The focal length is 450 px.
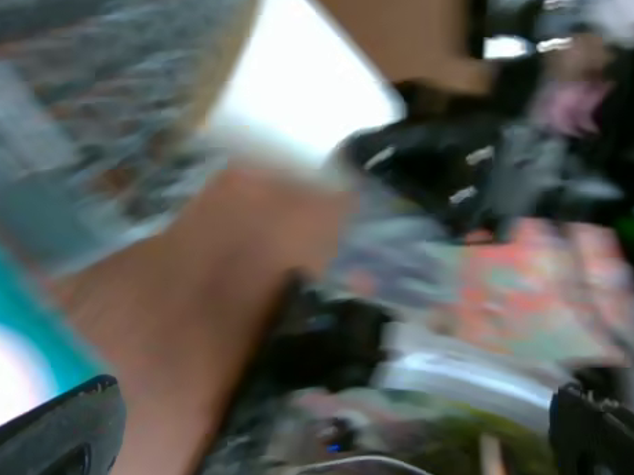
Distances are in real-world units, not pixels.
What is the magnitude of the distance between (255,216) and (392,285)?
0.622m

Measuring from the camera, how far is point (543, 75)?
0.766 ft

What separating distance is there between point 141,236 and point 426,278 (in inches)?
35.30

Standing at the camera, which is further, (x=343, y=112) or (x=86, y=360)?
(x=86, y=360)

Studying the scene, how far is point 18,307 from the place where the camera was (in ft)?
1.084

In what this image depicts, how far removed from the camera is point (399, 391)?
1.455 feet

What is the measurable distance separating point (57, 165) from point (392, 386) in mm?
338

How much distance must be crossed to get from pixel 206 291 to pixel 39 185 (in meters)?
0.233

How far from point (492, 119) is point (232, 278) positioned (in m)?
0.388

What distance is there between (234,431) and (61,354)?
0.190 meters

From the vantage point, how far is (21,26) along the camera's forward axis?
0.393 metres

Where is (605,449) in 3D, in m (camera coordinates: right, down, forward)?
(0.050, 0.037, 0.074)

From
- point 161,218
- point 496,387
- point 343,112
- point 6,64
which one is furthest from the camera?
point 496,387

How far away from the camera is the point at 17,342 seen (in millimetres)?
331

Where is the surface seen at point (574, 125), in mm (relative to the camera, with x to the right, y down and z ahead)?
(153, -67, 258)

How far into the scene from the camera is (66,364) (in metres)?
0.349

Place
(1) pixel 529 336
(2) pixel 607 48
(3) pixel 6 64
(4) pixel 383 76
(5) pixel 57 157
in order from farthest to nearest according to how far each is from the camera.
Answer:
(1) pixel 529 336 > (4) pixel 383 76 > (3) pixel 6 64 > (5) pixel 57 157 > (2) pixel 607 48

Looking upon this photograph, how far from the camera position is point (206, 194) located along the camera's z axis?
0.541 meters

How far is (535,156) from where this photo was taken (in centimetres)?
22.7

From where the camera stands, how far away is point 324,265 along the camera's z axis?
73.4 cm

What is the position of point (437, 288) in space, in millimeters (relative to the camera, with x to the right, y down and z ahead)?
(307, 129, 1122)

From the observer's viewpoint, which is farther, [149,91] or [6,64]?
[149,91]

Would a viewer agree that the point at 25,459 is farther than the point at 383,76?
No
